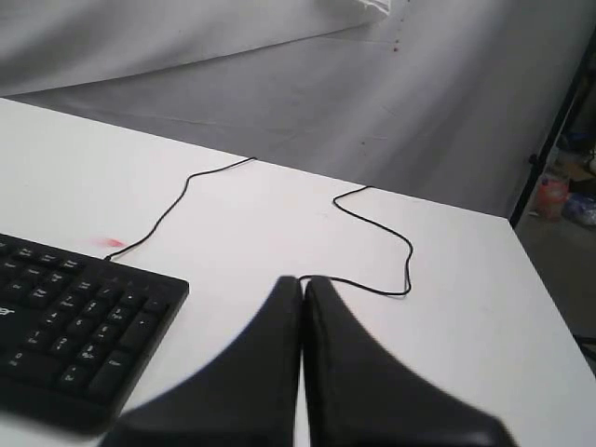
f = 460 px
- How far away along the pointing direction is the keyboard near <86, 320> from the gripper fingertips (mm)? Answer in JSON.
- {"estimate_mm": 183}
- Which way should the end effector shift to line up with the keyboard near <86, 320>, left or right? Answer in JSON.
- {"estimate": "left"}
